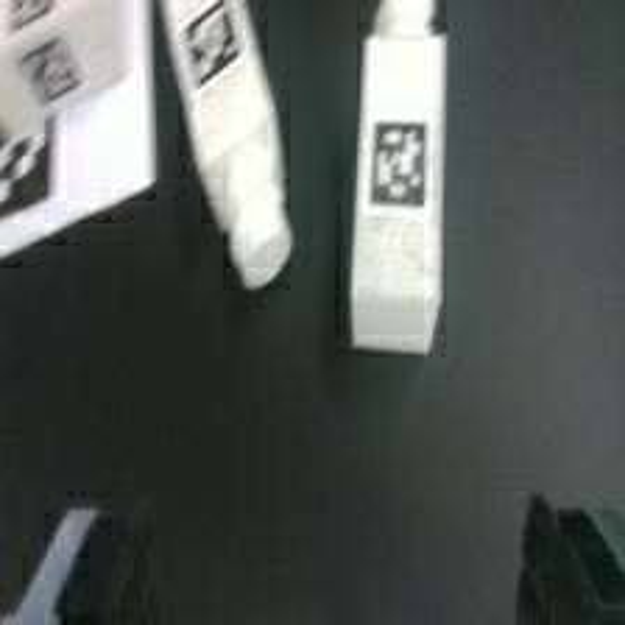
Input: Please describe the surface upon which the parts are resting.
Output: The parts are resting on a plain, dark surface.
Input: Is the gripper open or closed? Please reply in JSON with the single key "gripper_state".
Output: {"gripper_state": "open"}
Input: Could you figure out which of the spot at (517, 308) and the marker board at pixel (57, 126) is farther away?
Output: The marker board at pixel (57, 126) is deeper.
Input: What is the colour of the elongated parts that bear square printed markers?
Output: White, with black-and-white markers
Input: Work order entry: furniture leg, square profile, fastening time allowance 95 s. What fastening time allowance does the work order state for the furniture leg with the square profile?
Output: The work order states a fastening time allowance of 95 s.
